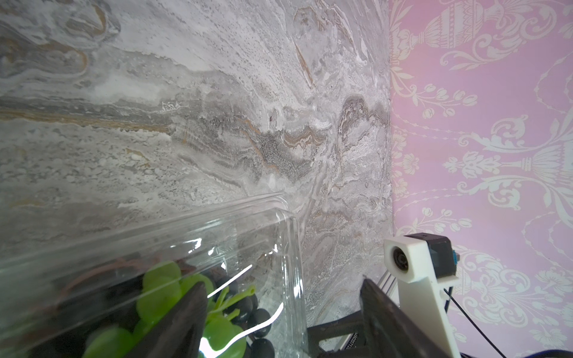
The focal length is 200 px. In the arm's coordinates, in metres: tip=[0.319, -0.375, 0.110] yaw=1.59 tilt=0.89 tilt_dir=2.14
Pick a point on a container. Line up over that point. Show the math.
Container: pixel (239, 229)
Going straight down, the gripper lands at: (197, 238)
Offset right in the image ≈ 0.040 m
Offset up in the image ≈ -0.002 m
Image right, in the arm's axes = (cos(yaw), sin(yaw)) = (cos(1.59), sin(1.59)) = (-0.019, 1.000)
Image up, in the arm's axes = (-sin(yaw), cos(yaw)) = (-1.000, -0.019)
Move = offset right * image right + offset up * image up = 0.040 * (-0.019, 1.000) + (-0.002) * (-1.000, -0.019) = (0.001, 0.040) m
Goal = tip + move = (0.319, -0.375) + (0.001, 0.040) = (0.320, -0.335) m
Length of the move = sqrt(0.001^2 + 0.040^2) = 0.040 m
Lined up before the move (within 0.02 m)? 0.040 >= 0.02, so no
